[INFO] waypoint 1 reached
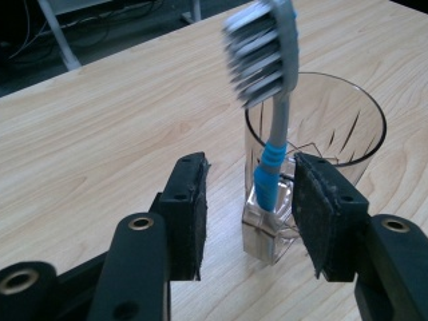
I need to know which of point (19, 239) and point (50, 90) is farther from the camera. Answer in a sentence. Point (50, 90) is farther.
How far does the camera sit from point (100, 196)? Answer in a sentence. It's roughly 0.252 m from the lens.
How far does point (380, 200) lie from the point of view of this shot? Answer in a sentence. It's 0.236 m away.
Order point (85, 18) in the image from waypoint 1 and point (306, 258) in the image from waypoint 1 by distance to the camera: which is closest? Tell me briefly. Point (306, 258) in the image from waypoint 1, it seems.
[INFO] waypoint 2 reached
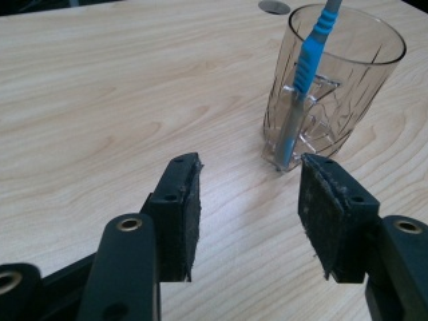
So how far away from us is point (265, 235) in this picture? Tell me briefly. Around 0.200 m.
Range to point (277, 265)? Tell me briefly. Depth: 0.187 m.
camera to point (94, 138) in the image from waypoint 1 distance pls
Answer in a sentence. That's 0.295 m.
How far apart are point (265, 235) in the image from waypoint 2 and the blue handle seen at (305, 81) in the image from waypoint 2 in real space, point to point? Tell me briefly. Estimated: 0.105 m.
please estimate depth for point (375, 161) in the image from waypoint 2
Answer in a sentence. That's 0.253 m.
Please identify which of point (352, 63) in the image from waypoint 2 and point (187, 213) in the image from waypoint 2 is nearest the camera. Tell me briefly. Going with point (187, 213) in the image from waypoint 2.
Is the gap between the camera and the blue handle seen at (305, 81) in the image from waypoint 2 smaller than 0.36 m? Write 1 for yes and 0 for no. 1
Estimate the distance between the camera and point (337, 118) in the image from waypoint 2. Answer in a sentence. That's 0.194 m.
